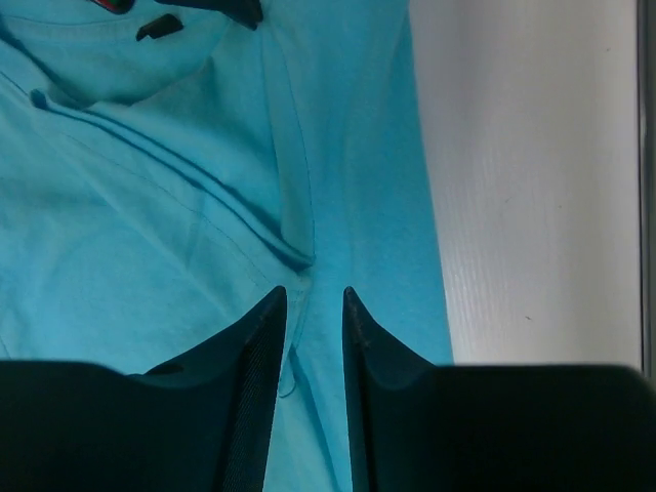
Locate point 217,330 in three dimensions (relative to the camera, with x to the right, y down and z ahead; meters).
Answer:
(-0.064, 0.047, 0.232)

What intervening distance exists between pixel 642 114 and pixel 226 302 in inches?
8.56

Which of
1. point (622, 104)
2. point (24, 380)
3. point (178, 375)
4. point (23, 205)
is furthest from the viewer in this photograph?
point (23, 205)

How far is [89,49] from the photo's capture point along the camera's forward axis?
196mm

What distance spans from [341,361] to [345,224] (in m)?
0.080

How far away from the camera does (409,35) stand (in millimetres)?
174

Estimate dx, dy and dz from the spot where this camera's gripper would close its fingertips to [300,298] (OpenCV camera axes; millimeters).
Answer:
(-8, 9, 66)

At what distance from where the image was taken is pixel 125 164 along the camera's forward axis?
0.687 feet

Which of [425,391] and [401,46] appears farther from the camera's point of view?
[401,46]

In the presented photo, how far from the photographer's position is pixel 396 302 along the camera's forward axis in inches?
8.30

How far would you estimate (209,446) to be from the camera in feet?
0.196

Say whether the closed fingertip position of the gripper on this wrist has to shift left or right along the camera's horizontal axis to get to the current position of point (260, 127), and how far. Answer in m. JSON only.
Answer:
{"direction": "left", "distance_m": 0.026}

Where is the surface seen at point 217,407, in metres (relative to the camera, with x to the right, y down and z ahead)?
(-0.017, 0.025, 0.063)

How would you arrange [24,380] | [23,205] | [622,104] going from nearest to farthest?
[24,380]
[622,104]
[23,205]

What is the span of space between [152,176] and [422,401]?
0.674 ft

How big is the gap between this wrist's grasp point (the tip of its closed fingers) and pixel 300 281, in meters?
0.064

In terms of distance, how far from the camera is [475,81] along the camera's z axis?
17.9 centimetres

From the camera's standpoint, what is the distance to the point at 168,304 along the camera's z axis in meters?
0.233

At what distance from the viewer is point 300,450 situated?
256 mm

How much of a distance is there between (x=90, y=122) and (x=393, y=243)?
16.7cm

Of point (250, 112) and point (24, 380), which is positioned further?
point (250, 112)

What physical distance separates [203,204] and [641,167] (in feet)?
0.684

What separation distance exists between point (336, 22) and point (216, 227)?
0.114 m

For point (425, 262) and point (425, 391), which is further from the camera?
point (425, 262)

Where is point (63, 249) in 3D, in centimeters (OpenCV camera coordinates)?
(-15.5, 0.0, 23.4)

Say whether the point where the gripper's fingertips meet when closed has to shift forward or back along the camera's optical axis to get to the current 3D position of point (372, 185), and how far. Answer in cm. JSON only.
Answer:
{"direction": "forward", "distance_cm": 4.4}

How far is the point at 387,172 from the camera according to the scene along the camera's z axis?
191 millimetres
